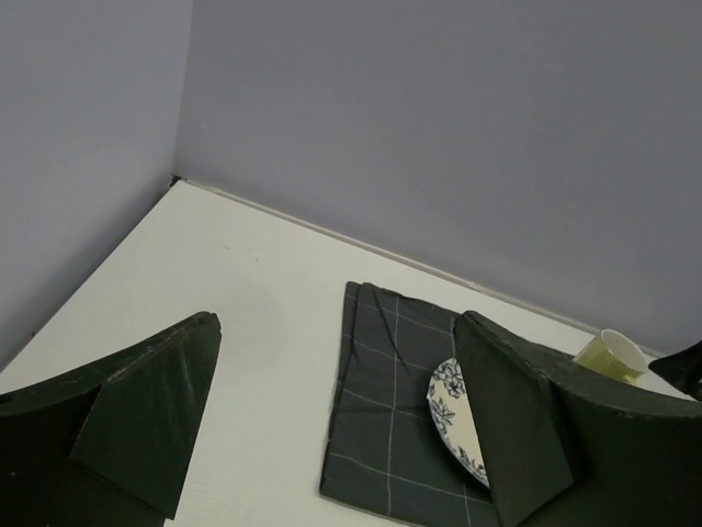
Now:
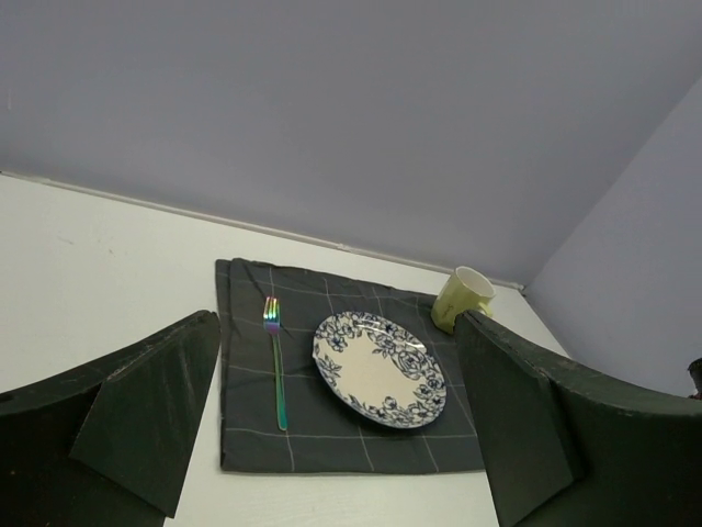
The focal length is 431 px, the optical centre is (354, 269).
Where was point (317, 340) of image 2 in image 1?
[434, 381]
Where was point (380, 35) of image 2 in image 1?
[548, 73]
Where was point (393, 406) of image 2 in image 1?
hidden
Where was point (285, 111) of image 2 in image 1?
[436, 144]
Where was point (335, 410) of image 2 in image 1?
[441, 459]
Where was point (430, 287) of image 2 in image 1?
[568, 345]
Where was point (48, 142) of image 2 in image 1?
[226, 158]
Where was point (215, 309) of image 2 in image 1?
[339, 330]
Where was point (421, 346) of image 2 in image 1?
hidden
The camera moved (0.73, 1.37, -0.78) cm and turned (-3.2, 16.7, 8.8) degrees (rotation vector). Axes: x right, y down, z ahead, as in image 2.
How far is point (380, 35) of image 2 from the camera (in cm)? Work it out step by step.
In image 1: (548, 73)
Lens distortion: small
Corrected for the turn = (548, 73) rotated by (3.2, -16.7, -8.8) degrees = (383, 42)
Shift in y = 42 − 35 = 7 px, too small to triangulate
Depth ≈ 67.2 cm
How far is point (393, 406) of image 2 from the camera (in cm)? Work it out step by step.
In image 1: hidden, so can't triangulate
Depth ≈ 58.9 cm
